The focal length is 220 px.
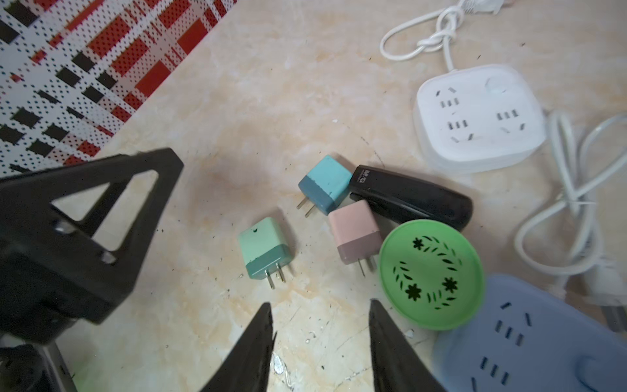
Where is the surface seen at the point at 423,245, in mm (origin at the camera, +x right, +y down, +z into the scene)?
(77, 37, 160)

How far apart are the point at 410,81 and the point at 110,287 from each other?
0.322 metres

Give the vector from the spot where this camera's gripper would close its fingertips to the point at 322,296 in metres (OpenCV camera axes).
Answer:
(0.005, 0.044, 0.115)

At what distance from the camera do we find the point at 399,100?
0.266 metres

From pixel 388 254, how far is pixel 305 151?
0.156 metres

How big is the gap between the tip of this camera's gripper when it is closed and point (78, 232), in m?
0.116

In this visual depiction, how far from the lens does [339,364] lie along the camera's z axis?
187 millimetres

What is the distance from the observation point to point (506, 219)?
0.646 feet

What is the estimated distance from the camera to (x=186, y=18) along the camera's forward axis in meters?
0.432

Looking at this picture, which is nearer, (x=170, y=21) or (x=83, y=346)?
(x=83, y=346)

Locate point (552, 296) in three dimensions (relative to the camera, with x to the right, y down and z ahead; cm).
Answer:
(16.2, 6.8, 15.1)

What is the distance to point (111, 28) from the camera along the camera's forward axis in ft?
1.162

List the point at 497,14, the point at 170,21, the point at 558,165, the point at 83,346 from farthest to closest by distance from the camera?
the point at 170,21 → the point at 497,14 → the point at 83,346 → the point at 558,165

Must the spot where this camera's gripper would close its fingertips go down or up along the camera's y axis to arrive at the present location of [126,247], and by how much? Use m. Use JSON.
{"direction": "up", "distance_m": 0.022}

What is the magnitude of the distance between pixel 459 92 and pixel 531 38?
5.45 inches

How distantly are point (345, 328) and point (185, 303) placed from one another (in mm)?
173

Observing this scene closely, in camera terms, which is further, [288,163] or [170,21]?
[170,21]

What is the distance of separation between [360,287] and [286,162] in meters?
0.156

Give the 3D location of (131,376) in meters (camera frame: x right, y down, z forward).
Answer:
(-0.189, 0.176, 0.222)

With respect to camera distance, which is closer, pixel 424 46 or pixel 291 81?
pixel 424 46

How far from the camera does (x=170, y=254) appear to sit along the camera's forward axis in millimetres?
262

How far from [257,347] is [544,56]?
37.7cm

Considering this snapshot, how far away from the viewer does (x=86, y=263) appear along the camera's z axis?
102 mm

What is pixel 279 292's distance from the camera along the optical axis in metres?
0.219

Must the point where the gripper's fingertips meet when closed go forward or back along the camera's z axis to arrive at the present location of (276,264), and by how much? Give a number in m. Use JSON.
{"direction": "forward", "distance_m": 0.113}

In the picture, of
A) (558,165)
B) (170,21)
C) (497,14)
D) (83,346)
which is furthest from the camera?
(170,21)

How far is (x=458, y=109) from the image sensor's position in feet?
0.697
